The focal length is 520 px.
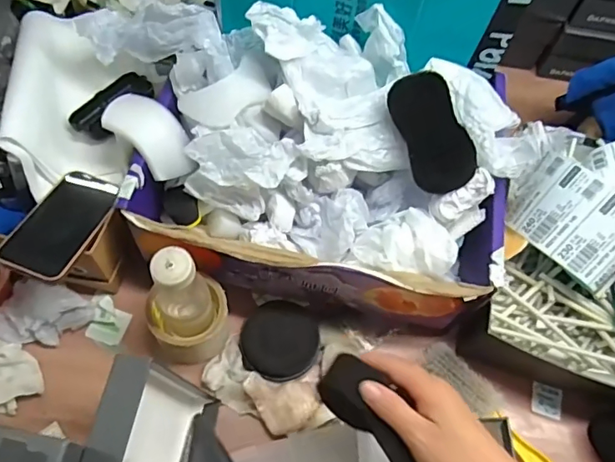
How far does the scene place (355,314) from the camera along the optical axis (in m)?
0.65

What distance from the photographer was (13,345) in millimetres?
584

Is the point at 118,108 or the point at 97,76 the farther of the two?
the point at 97,76

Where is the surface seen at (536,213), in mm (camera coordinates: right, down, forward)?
(265, -20, 627)

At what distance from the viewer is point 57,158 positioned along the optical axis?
0.59 meters

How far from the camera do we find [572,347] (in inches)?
24.59

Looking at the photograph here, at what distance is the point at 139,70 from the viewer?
0.66m

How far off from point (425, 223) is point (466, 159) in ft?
0.24

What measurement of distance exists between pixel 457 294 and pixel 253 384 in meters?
0.24

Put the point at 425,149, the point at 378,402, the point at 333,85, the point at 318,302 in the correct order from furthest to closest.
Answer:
the point at 318,302 → the point at 333,85 → the point at 425,149 → the point at 378,402

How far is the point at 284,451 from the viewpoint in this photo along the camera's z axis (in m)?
0.52

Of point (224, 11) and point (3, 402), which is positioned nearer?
point (3, 402)

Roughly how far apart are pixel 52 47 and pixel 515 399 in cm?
71.2

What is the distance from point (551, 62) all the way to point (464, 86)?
35.3cm

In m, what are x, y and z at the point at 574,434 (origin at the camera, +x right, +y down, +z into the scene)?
(0.305, 0.234, 0.612)

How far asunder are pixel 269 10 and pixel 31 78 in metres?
0.29

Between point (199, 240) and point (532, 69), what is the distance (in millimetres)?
645

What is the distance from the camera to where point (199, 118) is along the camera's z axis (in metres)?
0.59

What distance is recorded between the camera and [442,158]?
0.54m

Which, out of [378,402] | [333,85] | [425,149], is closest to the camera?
[378,402]

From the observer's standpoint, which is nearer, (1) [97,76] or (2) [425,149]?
(2) [425,149]

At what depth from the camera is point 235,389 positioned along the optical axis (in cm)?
58.9

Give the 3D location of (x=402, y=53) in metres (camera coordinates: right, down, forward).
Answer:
(0.107, -0.201, 0.606)
